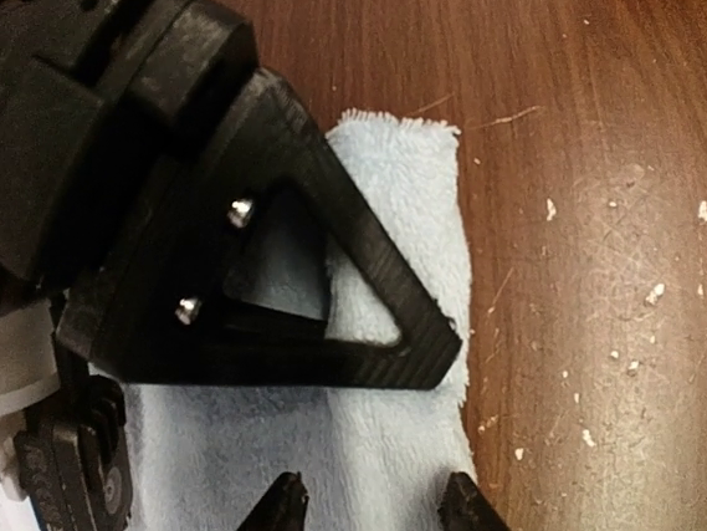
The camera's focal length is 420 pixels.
Estimate depth: the spot at [585, 464]. A rough figure will do. Answer: 10 cm.
How far away from the viewer does the spot at [389, 59] sit? A rough figure will do. Answer: 14 cm.
Can you tell if the spot at [143, 202] is closer to the camera than the spot at [660, 295]? Answer: Yep.
the camera and the spot at [585, 41] less than 7 cm apart? Answer: Nope.
Work out how far the spot at [403, 480] is from the camera's viewpoint. A rough figure will do. Answer: 11 cm.
What's the distance from my viewpoint to the spot at [169, 184]? A rough figure will do. Answer: 6 cm.
What's the as-the-crow-flies distance from the spot at [403, 480] to the spot at [585, 41]? A rough figure will do. Answer: 16 cm.
